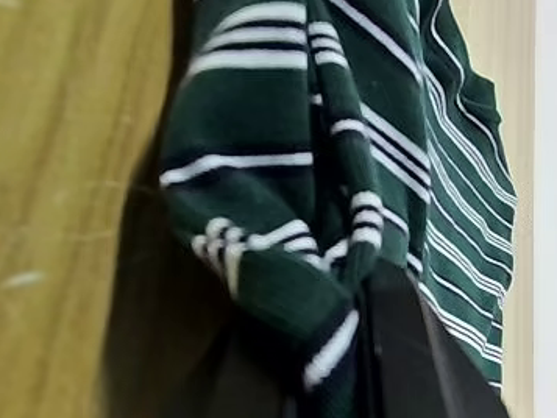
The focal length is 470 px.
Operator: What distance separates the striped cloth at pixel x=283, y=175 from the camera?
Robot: The scene depth at the striped cloth at pixel x=283, y=175 is 79 millimetres.
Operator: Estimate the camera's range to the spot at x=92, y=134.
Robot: From the viewpoint of this photo, the spot at x=92, y=134 is 83 millimetres away.
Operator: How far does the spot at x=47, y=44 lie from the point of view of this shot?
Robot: The depth of the spot at x=47, y=44 is 82 millimetres.
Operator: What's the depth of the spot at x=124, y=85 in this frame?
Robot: The distance from the camera to the spot at x=124, y=85 comes out to 86 millimetres.
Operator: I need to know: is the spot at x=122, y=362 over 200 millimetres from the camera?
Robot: No.
